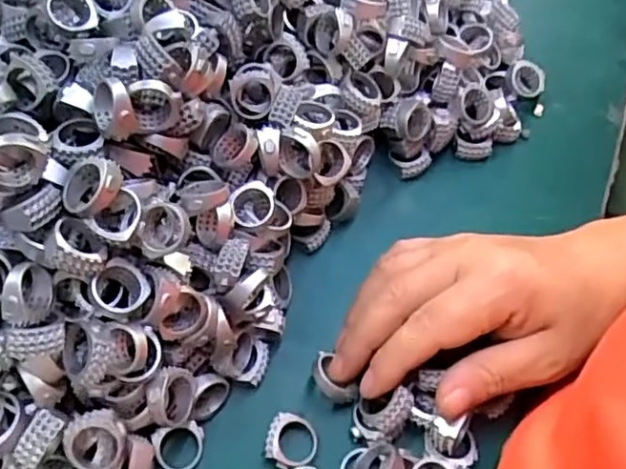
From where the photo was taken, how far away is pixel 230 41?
308mm

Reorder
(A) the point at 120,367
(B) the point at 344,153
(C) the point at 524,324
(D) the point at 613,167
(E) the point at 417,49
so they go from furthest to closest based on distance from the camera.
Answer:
(D) the point at 613,167
(E) the point at 417,49
(B) the point at 344,153
(C) the point at 524,324
(A) the point at 120,367

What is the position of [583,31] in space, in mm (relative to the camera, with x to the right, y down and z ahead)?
(187, -141, 451)

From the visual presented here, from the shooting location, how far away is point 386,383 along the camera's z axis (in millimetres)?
292

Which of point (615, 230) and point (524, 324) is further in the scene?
point (615, 230)

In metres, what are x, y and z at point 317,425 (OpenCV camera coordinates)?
(0.001, 0.091, 0.315)

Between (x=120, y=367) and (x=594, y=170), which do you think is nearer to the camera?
(x=120, y=367)

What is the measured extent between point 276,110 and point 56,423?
0.171 meters

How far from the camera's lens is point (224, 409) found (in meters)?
0.310

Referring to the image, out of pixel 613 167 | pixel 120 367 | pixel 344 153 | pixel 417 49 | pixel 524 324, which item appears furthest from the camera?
pixel 613 167

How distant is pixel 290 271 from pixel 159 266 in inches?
3.72

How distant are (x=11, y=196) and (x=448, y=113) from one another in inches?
9.64

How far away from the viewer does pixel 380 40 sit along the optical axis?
1.141 ft

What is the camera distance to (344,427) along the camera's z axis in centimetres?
31.5

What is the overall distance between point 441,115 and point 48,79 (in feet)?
0.713

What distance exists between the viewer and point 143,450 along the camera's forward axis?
274 millimetres

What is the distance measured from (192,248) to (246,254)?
0.083ft

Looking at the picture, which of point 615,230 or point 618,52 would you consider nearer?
point 615,230

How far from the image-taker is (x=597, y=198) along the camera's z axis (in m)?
0.398

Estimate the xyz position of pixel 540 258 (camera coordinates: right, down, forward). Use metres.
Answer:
(0.102, 0.010, 0.300)

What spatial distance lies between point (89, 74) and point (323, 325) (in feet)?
0.566

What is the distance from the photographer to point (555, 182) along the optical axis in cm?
39.9

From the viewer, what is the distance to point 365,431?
0.303 metres
